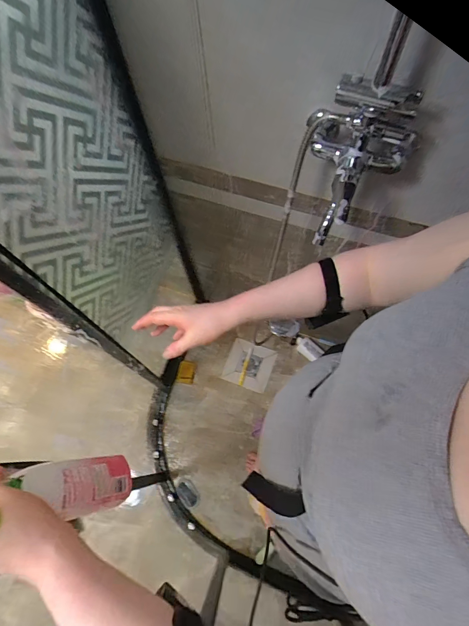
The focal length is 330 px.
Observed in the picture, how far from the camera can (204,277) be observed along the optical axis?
144.8cm

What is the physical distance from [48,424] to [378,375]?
4.937ft

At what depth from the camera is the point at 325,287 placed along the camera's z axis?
47.5 centimetres

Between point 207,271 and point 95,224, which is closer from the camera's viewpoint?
point 95,224

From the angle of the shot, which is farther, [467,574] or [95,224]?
[95,224]

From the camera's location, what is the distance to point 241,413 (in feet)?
5.04

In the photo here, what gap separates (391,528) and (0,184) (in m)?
0.65

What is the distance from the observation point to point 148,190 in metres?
0.92

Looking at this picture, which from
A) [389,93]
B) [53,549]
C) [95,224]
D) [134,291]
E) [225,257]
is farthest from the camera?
[225,257]

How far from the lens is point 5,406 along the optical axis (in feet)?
5.35

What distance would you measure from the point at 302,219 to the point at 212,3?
46.4cm

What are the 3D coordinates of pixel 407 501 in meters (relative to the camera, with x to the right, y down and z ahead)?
(0.117, 0.128, 0.228)

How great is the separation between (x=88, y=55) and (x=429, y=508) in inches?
31.26

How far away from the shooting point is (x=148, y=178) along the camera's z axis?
0.91 metres

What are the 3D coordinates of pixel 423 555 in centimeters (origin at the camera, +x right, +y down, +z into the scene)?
(11.6, 14.8, 20.4)

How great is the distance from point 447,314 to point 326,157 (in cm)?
44.3

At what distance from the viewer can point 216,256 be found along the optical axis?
1.27 metres

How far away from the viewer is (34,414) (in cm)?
142.7

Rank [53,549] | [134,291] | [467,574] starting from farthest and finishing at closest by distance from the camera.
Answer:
[134,291], [53,549], [467,574]

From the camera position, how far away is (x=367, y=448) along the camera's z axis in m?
0.28

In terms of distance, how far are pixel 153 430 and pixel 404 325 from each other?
138.0 centimetres

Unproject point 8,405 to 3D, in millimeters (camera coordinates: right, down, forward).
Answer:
(-1097, 451, 1628)

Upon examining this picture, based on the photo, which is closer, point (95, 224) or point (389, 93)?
point (389, 93)
